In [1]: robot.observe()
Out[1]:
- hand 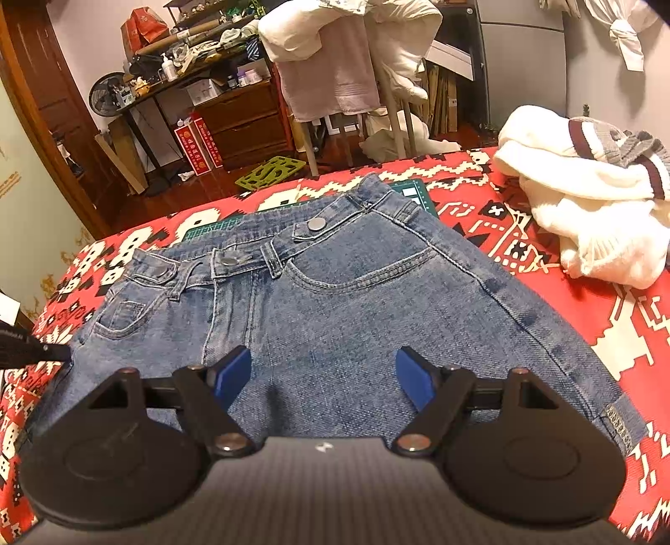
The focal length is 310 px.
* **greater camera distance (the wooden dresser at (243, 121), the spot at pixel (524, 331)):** The wooden dresser at (243, 121)
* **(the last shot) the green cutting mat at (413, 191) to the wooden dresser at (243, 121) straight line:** 1.658 metres
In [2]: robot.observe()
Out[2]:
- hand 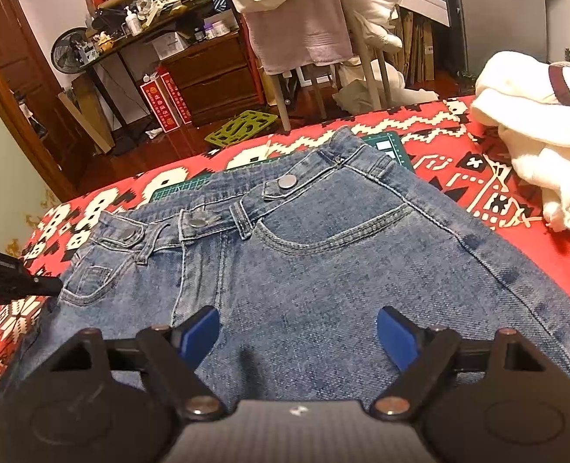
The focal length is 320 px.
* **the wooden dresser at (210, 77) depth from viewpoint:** 1.668 metres
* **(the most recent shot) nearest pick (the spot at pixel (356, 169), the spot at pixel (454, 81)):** The spot at pixel (356, 169)
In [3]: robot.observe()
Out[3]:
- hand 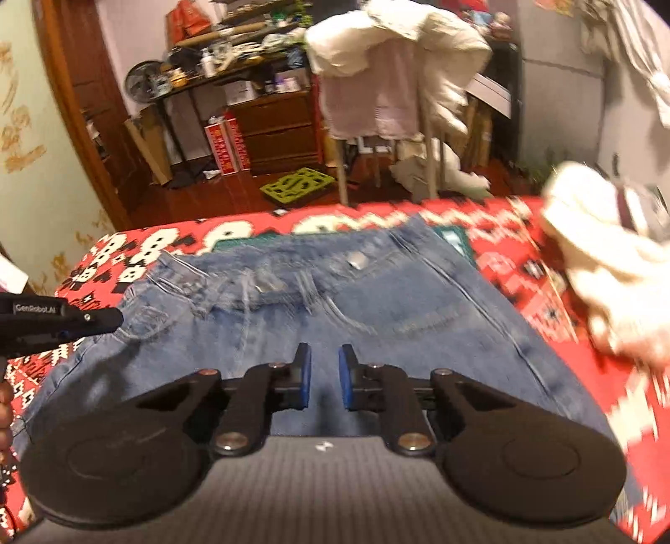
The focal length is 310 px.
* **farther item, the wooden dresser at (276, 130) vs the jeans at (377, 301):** The wooden dresser
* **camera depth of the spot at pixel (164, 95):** 1.656 metres
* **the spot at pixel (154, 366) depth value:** 0.233 metres
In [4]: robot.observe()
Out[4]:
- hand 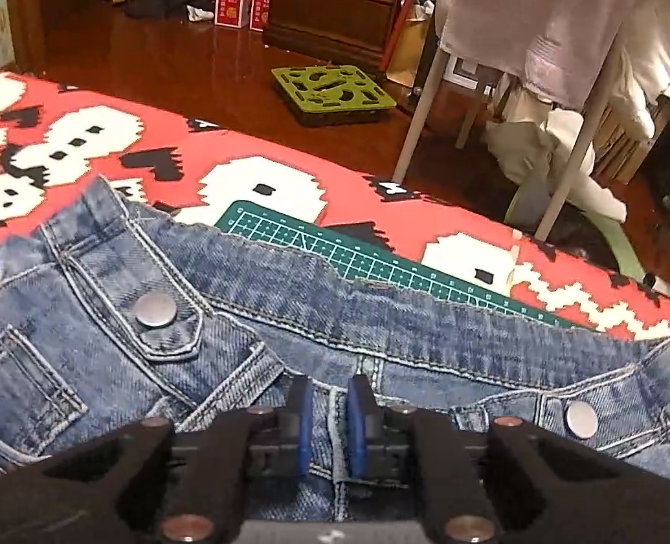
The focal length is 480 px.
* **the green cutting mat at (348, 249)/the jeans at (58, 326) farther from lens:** The green cutting mat
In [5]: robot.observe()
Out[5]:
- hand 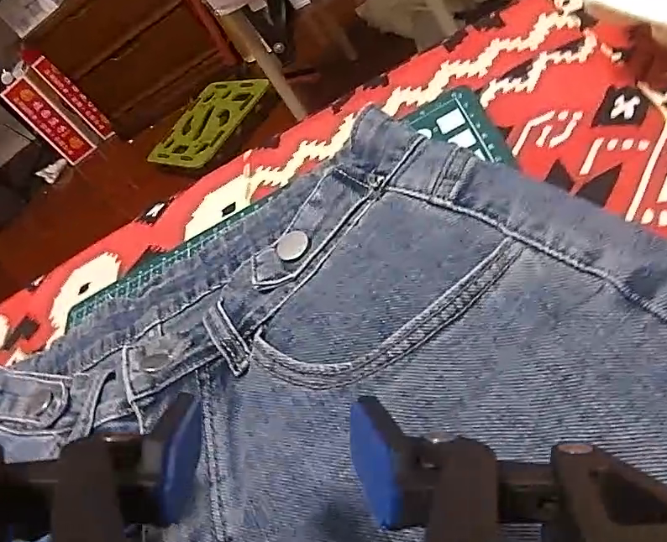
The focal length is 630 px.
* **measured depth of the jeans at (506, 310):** 0.221 metres
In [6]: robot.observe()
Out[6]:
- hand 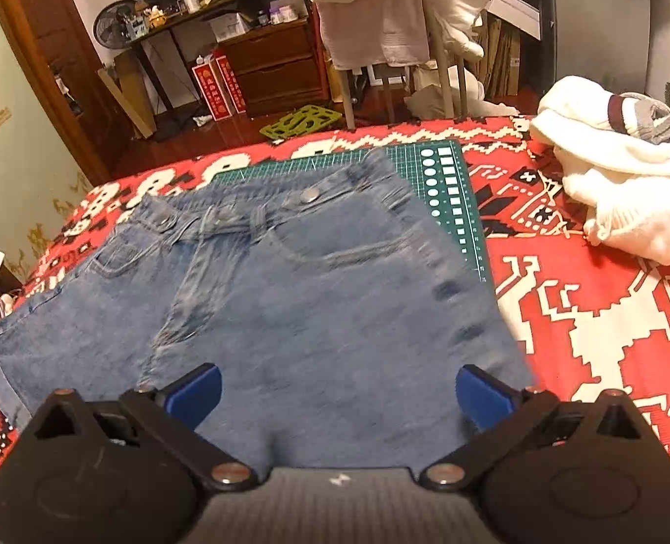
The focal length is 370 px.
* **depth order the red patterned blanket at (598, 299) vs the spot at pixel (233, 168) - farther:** The spot at pixel (233, 168)
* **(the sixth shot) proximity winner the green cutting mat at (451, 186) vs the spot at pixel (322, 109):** The green cutting mat at (451, 186)
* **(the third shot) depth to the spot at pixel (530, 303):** 0.220 metres
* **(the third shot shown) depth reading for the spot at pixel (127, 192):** 2.018 metres
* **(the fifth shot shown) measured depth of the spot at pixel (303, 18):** 1.736 metres
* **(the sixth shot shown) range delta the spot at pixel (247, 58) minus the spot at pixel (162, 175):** 1.135 metres
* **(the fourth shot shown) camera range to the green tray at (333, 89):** 1.333 metres
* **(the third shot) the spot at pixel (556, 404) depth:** 0.147 metres
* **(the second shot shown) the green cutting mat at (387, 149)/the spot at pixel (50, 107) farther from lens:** The spot at pixel (50, 107)
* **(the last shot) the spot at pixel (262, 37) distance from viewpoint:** 1.519 metres
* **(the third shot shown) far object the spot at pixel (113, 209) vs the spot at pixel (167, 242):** The spot at pixel (113, 209)
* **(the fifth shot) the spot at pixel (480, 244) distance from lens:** 0.245 metres
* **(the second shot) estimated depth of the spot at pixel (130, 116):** 2.253 metres
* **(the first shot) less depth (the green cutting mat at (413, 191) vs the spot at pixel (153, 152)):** The green cutting mat at (413, 191)
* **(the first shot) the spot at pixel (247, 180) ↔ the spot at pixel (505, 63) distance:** 1.457 metres
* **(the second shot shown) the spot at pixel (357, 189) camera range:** 0.257 metres
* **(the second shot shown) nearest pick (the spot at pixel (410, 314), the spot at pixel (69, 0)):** The spot at pixel (410, 314)
